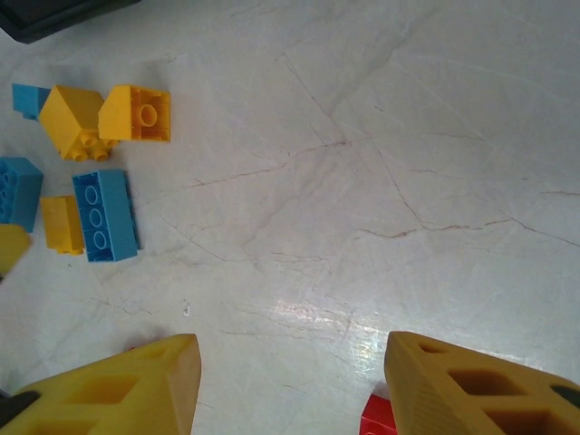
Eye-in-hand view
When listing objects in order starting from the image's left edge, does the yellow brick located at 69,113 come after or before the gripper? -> Before
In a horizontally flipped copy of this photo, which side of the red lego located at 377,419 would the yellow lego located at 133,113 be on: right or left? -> Right
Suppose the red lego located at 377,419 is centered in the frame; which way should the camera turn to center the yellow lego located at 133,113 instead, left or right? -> Left
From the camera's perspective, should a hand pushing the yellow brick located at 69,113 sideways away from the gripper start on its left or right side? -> Right
